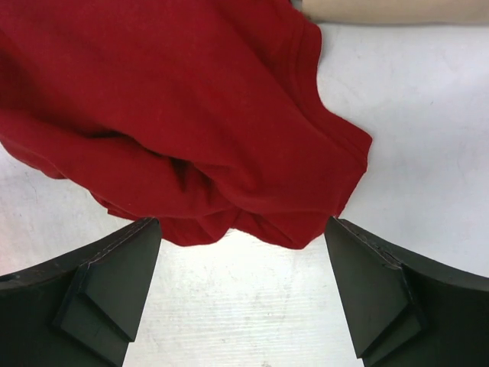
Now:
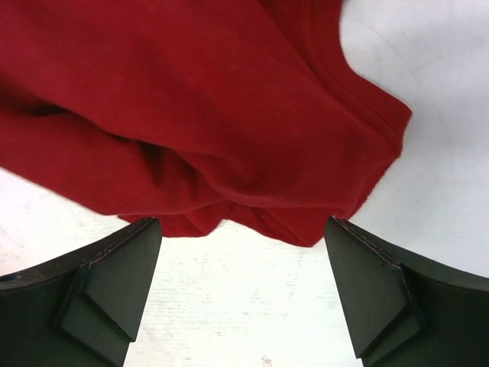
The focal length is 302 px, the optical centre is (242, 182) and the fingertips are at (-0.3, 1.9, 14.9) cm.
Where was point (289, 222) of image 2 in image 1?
[285, 227]
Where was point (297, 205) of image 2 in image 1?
[289, 209]
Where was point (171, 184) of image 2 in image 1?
[192, 191]
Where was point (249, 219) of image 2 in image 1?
[251, 227]
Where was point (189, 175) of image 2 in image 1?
[206, 185]
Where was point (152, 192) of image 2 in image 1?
[177, 198]
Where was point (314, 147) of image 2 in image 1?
[301, 161]
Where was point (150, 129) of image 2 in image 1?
[180, 146]
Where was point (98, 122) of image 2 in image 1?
[141, 142]
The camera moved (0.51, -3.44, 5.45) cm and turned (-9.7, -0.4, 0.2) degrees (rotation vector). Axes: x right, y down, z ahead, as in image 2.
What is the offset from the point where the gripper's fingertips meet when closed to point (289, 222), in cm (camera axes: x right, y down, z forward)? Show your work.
In image 1: (285, 227)
Lens distortion: small
Without the rotation = (285, 227) rotated by (9.7, 0.4, -0.2) degrees = (287, 175)
Shift in y = 175 - 222 = -47 px
Pixels from centre = 175 - 182 = -7 px
Depth = (focal length * move down - pixels from centre * move ahead) / shift = (302 * (-3.44) - (-7) * 5.45) / (-47) = (-1038.88 - (-38.15)) / (-47) = -1000.73 / (-47) = 21.3 cm
Right of the camera = (x - centre x) * depth / focal length = (289 - 242) * 21.3 / 302 = 3.3 cm
Down from the camera = (y - centre y) * depth / focal length = (222 - 182) * 21.3 / 302 = 2.8 cm
Offset = (right, down, depth) - fingertips = (3.3, 2.8, 21.3) - (-0.3, 1.9, 14.9) = (3.6, 0.9, 6.4) cm
Would the fingertips close on that exact spot? no
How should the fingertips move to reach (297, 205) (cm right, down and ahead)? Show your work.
In image 1: (289, 209)
Lens distortion: small
Without the rotation = (289, 209) rotated by (9.7, 0.4, -0.2) degrees = (291, 158)
Shift in y = 158 - 205 = -47 px
Pixels from centre = 158 - 182 = -24 px
Depth = (focal length * move down - pixels from centre * move ahead) / shift = (302 * (-3.44) - (-24) * 5.45) / (-47) = (-1038.88 - (-130.8)) / (-47) = -908.08 / (-47) = 19.3 cm
Right of the camera = (x - centre x) * depth / focal length = (297 - 242) * 19.3 / 302 = 3.5 cm
Down from the camera = (y - centre y) * depth / focal length = (205 - 182) * 19.3 / 302 = 1.5 cm
Offset = (right, down, depth) - fingertips = (3.5, 1.5, 19.3) - (-0.3, 1.9, 14.9) = (3.8, -0.4, 4.4) cm
Would the fingertips close on that exact spot? no
